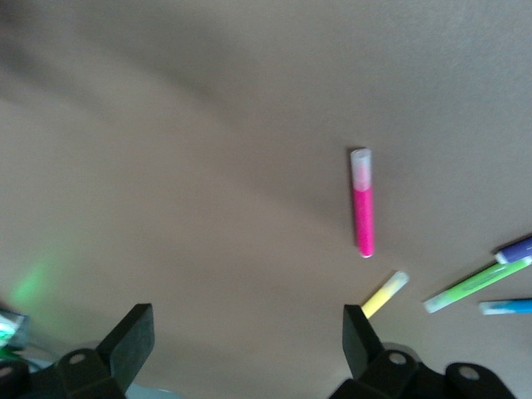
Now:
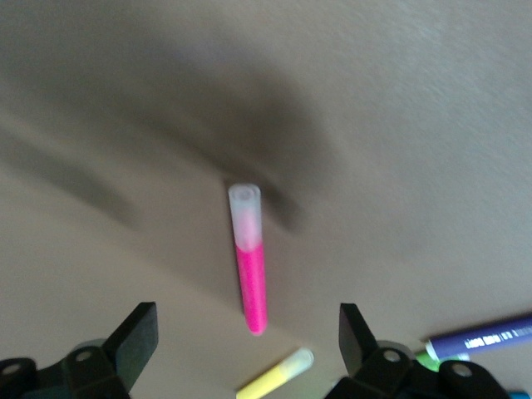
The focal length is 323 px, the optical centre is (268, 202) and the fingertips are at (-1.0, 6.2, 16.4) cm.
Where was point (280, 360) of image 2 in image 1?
[382, 284]
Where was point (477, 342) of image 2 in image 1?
out of view
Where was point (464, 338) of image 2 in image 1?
[526, 245]
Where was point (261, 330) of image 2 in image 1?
[370, 253]
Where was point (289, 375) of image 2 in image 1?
[390, 294]
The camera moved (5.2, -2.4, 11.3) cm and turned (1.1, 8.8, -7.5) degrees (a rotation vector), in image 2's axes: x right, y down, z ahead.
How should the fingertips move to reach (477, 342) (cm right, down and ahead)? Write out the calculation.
Same point in image 1: out of view, so can't triangulate
Estimated depth ≈ 23.6 cm
Right of the camera ≈ 15.5 cm
Down from the camera ≈ 10.3 cm
From the fingertips = (right, down, depth) - fingertips = (15.5, 10.3, 23.6) - (-1.0, 6.2, 16.4) = (16.5, 4.1, 7.2) cm
Between the fingers? no
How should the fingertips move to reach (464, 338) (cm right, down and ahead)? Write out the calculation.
Same point in image 1: (526, 245)
Lens distortion: small
Corrected for the turn = (526, 245) rotated by (-1.1, -8.8, 7.5) degrees = (447, 274)
Disparity in y = 274 - 338 = -64 px
Pixels from centre = 274 - 202 = 72 px
Depth = (focal length * move down - pixels from centre * move ahead) / disparity = (323 * (-2.4) - 72 * 11.3) / (-64) = (-775.2 - 813.6) / (-64) = -1588.8 / (-64) = 24.8 cm
Right of the camera ≈ 15.2 cm
Down from the camera ≈ 10.6 cm
From the fingertips = (right, down, depth) - fingertips = (15.2, 10.6, 24.8) - (-1.0, 6.2, 16.4) = (16.2, 4.4, 8.4) cm
Between the fingers? no
